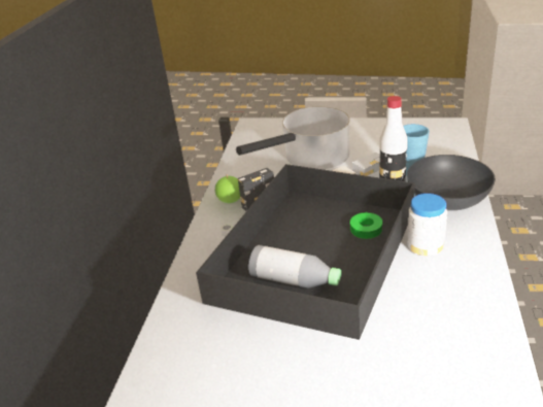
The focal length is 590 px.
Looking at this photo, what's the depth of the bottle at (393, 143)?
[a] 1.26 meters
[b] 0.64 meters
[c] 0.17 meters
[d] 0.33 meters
a
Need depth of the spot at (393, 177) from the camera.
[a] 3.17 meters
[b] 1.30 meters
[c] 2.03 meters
b
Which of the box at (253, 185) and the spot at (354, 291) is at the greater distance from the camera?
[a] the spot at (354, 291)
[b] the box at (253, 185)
b
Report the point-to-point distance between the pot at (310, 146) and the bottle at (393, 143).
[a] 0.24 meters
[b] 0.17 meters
a
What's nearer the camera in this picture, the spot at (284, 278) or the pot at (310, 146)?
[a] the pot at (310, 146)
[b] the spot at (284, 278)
b
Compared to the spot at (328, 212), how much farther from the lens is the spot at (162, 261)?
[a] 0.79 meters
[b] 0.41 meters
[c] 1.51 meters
b
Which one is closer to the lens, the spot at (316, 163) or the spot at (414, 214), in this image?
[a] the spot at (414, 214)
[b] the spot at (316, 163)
a
